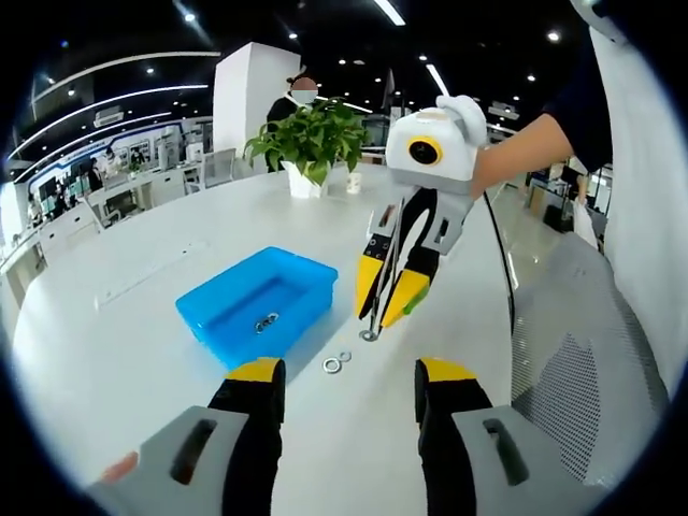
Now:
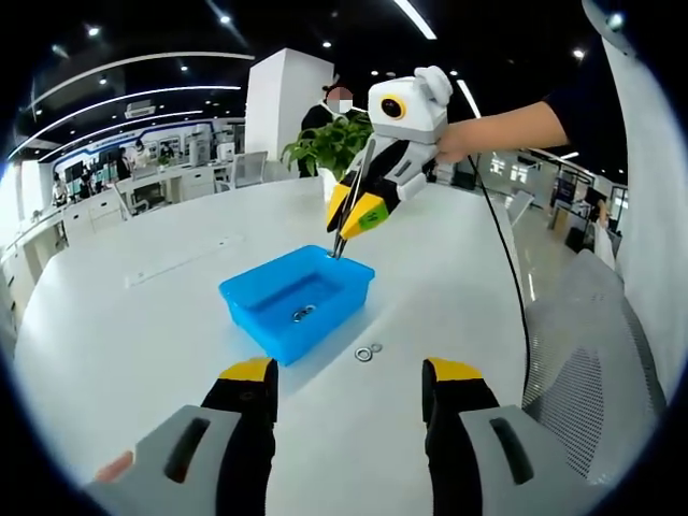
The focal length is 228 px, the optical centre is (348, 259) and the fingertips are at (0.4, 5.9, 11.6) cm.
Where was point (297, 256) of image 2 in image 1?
[256, 260]
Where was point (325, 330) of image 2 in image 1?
[289, 340]
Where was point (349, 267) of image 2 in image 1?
[312, 268]
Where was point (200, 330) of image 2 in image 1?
[165, 349]
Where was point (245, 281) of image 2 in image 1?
[201, 294]
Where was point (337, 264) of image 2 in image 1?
[299, 266]
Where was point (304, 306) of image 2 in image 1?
[266, 315]
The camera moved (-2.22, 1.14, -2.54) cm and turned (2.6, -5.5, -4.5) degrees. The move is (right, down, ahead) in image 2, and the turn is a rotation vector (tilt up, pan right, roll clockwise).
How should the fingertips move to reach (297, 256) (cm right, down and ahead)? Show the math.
Same point in image 1: (256, 260)
Lens distortion: too large to triangulate
Depth ≈ 33.5 cm
Right of the camera ≈ -7.7 cm
Down from the camera ≈ -0.4 cm
From the fingertips = (right, down, depth) − fingertips = (-7.7, -0.4, 33.5) − (0.4, 5.9, 11.6) = (-8.1, -6.3, 21.9) cm
Between the fingers? no
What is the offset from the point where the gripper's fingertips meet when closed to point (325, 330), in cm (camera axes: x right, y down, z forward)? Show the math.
Same point in image 1: (289, 340)
Lens distortion: too large to triangulate
Depth ≈ 25.0 cm
Right of the camera ≈ -2.7 cm
Down from the camera ≈ 8.1 cm
From the fingertips = (right, down, depth) − fingertips = (-2.7, 8.1, 25.0) − (0.4, 5.9, 11.6) = (-3.1, 2.2, 13.4) cm
Between the fingers? no
